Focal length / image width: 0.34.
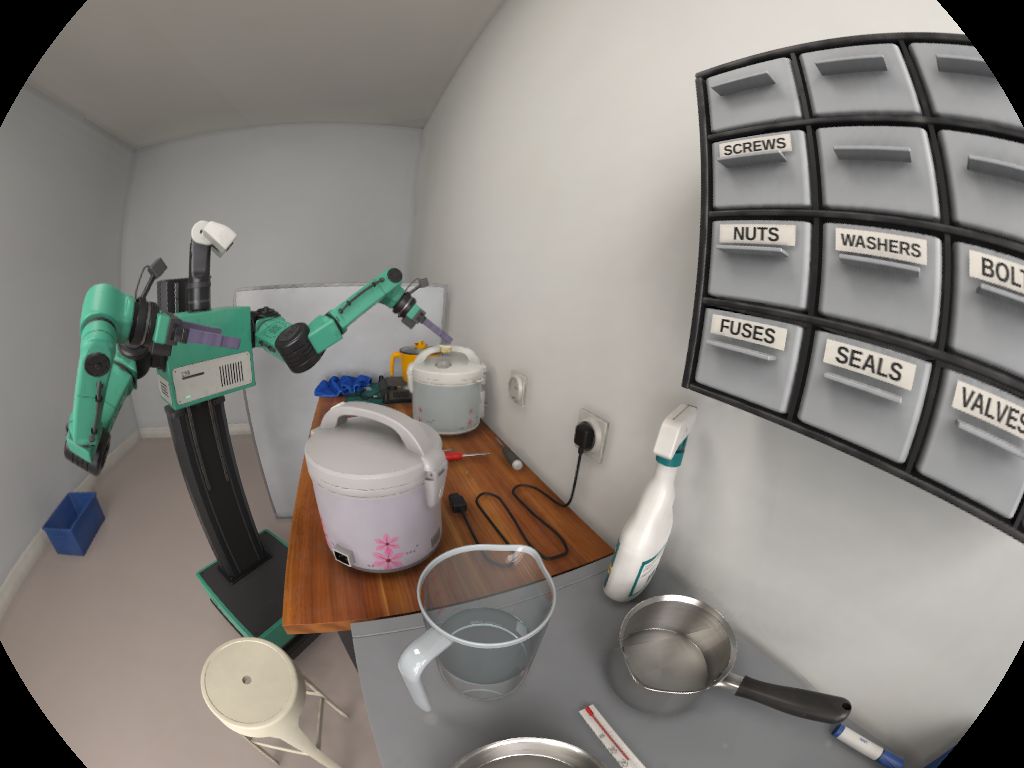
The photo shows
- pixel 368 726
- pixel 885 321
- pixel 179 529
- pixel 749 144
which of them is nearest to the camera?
pixel 885 321

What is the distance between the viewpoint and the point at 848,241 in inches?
5.00

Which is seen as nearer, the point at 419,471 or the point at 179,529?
the point at 419,471

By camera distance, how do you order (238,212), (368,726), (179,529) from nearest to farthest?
(368,726) → (179,529) → (238,212)

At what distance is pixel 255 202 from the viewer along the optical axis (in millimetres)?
1867

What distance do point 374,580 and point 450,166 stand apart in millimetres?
1741

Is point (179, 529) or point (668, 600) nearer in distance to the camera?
point (668, 600)

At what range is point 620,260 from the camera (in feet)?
1.783

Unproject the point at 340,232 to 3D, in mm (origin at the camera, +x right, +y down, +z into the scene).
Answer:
(-1318, -1165, 2254)

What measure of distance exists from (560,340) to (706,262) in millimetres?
494

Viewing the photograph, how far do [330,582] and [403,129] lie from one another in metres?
3.018

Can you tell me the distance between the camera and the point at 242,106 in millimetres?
1298

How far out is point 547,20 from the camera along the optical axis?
1.999 feet

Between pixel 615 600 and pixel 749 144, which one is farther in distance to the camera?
pixel 615 600

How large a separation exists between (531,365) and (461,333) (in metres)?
0.588

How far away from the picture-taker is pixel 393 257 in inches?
98.20

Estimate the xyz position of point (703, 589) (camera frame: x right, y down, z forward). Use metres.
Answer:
(0.285, 0.305, 0.395)

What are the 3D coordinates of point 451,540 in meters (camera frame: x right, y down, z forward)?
(-0.110, 0.284, 0.576)

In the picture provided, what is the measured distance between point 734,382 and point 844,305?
0.105 m

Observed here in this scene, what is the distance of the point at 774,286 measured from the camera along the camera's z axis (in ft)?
0.609

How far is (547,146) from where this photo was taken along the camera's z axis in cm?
70.6

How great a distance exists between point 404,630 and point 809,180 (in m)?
0.582

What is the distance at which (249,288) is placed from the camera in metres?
1.082
